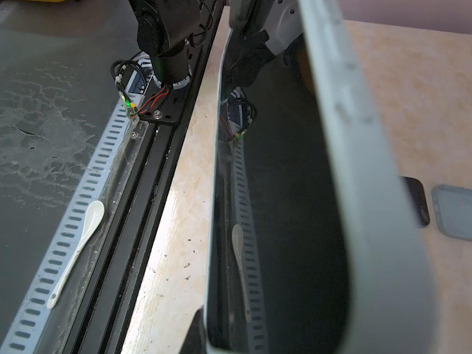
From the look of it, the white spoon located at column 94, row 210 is 31.8 cm from the camera.
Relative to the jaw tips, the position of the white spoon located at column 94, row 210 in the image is higher.
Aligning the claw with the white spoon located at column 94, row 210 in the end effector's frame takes 17.1 cm left and 8.3 cm down.
